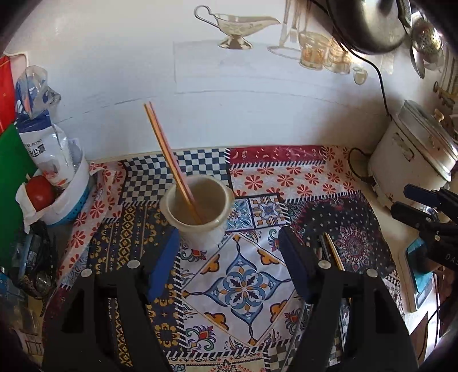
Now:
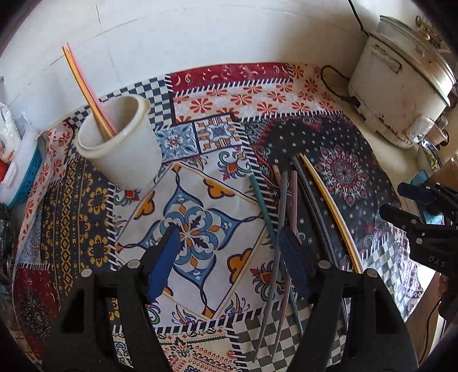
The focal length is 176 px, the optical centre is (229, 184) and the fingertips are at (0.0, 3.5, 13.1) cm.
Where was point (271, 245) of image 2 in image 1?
[300, 298]
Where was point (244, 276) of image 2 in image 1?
[280, 318]
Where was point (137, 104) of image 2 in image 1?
[224, 195]
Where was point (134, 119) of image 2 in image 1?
[223, 211]
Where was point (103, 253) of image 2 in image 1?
[168, 296]
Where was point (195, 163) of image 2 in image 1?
[251, 236]
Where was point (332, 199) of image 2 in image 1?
[343, 267]
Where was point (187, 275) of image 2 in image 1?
[241, 316]
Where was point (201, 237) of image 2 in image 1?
[254, 291]
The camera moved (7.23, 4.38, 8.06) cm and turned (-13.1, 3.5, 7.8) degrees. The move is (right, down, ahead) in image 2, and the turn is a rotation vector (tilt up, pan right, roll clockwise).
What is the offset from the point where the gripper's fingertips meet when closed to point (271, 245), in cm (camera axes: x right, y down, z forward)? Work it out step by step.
In image 1: (300, 298)
Lens distortion: too large to triangulate
Depth by eye ≈ 18.5 cm
Right of the camera ≈ 4.8 cm
Down from the camera ≈ 6.9 cm
From the fingertips = (right, down, depth) - fingertips = (4.8, 6.9, 18.5) - (0.0, 3.5, 13.1) = (4.8, 3.4, 5.4) cm
If I closed now, would that point be between the fingertips? no
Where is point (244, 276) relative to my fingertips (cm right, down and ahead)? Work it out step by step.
In image 1: (280, 318)
Lens distortion: too large to triangulate
Depth by eye ≈ 16.9 cm
Right of the camera ≈ 1.6 cm
Down from the camera ≈ 9.9 cm
From the fingertips = (right, down, depth) - fingertips = (1.6, 9.9, 16.9) - (0.0, 3.5, 13.1) = (1.6, 6.4, 3.8) cm
If I closed now, would that point be between the fingertips? no
